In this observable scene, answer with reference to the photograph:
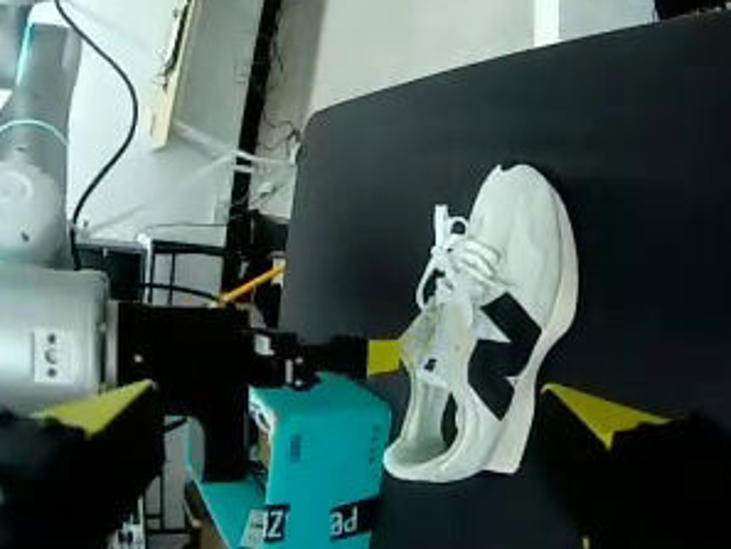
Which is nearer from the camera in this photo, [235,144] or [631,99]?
[631,99]

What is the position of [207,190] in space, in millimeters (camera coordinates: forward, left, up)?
(3285, 1040, 542)

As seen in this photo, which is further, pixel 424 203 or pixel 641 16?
pixel 641 16

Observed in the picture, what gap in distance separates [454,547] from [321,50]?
105.36 inches

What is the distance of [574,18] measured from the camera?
4.061 feet

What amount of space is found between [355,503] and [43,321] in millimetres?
495

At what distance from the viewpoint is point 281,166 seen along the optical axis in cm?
298.6

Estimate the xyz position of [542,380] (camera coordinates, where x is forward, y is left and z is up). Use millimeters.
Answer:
(442, -159, -98)

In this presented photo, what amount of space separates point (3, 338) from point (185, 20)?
2.725 meters

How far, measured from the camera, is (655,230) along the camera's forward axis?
0.353m

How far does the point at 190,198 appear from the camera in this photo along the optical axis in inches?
127.25

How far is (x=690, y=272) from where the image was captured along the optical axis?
0.326 m

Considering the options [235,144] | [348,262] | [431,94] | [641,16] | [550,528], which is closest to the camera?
[550,528]

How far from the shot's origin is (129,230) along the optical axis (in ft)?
10.022

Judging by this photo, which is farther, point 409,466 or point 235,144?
point 235,144

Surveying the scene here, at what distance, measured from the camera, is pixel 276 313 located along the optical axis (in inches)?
108.64

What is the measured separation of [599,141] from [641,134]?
4.2 cm

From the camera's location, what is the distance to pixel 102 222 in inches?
107.51

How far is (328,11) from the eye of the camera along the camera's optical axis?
2.639 m

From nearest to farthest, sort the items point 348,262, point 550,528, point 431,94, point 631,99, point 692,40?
1. point 692,40
2. point 631,99
3. point 550,528
4. point 431,94
5. point 348,262

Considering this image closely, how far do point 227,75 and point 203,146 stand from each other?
55.9 centimetres

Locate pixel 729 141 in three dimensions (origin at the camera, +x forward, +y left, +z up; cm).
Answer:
(29.6, -26.3, 8.6)

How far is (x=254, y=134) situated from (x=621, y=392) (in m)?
3.440
